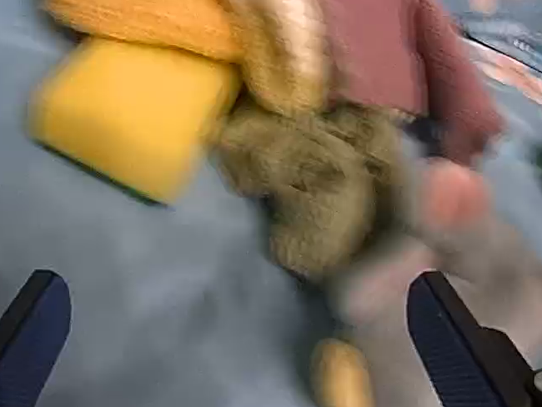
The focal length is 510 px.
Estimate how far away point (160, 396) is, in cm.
15.3
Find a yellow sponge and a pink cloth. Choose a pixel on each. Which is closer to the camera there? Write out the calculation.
Yellow sponge: at (128, 111), depth ≈ 18.9 cm
Pink cloth: at (398, 54), depth ≈ 23.3 cm
Depths: 18.9 < 23.3
Answer: yellow sponge
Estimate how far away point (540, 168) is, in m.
0.326
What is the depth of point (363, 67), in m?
0.211
